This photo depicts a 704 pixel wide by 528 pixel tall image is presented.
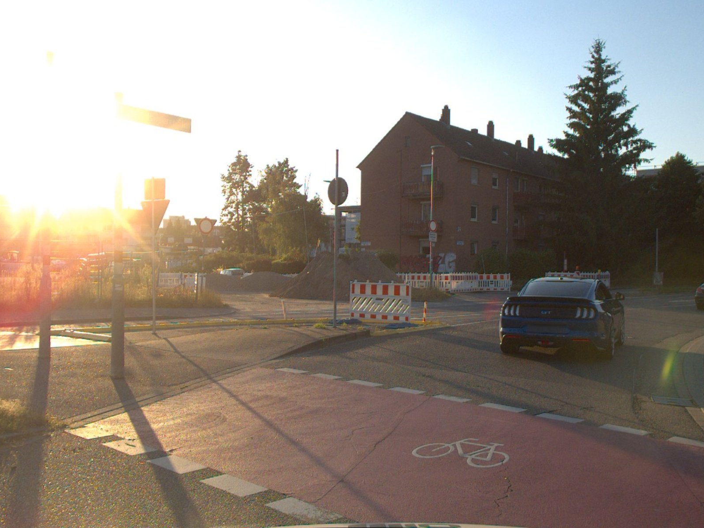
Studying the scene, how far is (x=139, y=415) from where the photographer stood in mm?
7288

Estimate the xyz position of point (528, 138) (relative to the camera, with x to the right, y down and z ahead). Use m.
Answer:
(18.18, -12.27, 72.75)

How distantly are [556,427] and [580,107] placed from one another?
182ft

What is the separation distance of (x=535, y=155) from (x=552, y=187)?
14.4 m

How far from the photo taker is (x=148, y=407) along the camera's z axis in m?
7.69

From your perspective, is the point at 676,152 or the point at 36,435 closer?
the point at 36,435

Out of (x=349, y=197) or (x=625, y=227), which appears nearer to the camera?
(x=349, y=197)

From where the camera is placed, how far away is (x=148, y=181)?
15716 mm

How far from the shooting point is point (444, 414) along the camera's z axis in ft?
24.7

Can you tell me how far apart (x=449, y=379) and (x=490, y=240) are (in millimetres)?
49094

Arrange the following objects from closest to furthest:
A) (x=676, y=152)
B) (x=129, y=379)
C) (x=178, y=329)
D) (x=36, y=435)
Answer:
(x=36, y=435), (x=129, y=379), (x=178, y=329), (x=676, y=152)

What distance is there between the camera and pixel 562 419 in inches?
295

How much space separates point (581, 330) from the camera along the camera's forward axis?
1106 centimetres

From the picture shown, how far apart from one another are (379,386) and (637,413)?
3131 mm

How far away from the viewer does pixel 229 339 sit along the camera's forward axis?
524 inches

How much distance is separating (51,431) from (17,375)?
3617 mm

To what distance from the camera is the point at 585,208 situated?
57.0 m

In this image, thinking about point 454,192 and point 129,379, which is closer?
point 129,379

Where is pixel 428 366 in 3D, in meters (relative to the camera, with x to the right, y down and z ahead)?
(1.20, 1.53, 11.12)

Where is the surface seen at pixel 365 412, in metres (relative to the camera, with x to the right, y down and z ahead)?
(0.15, 1.52, 7.60)

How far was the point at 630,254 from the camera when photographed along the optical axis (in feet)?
180

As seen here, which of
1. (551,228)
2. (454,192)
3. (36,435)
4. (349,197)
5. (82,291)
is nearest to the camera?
(36,435)

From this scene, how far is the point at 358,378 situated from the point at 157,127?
4.31m
